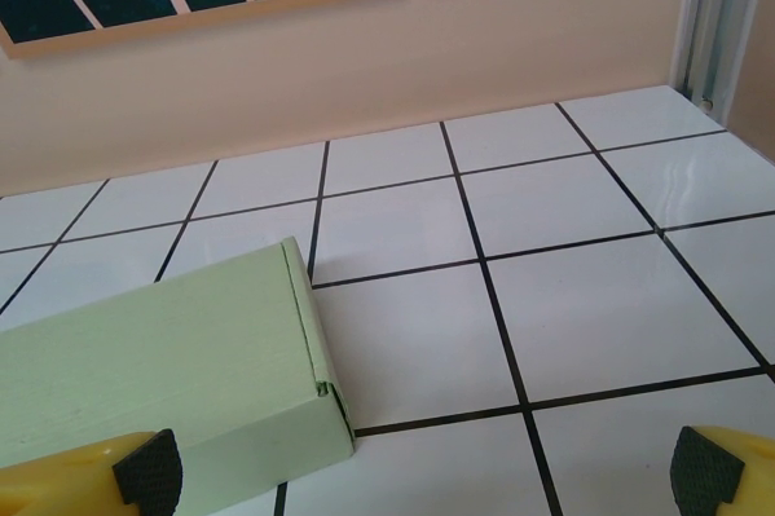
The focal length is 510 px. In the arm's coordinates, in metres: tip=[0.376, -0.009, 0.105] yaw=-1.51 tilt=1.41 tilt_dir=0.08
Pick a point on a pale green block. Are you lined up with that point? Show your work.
Pale green block: pixel (211, 353)
Spot straight below the gripper: below the picture
Offset right in the picture ~ -0.091 m
Offset up in the picture ~ 0.088 m
Picture right, in the arm's axes = (cos(yaw), sin(yaw)) = (cos(-1.51), sin(-1.51)) = (0.061, -0.998)
Picture up, in the arm's axes = (-sin(yaw), cos(yaw)) = (0.998, 0.061)
Move = offset right * picture right + offset up * picture up = -0.091 * (0.061, -0.998) + 0.088 * (0.998, 0.061) = (0.082, 0.096) m
New position = tip + move = (0.376, -0.009) + (0.082, 0.096) = (0.458, 0.087) m
Length of the move = sqrt(0.082**2 + 0.096**2) = 0.126 m
Lined up (within 0.02 m)? 0.126 >= 0.02, so no
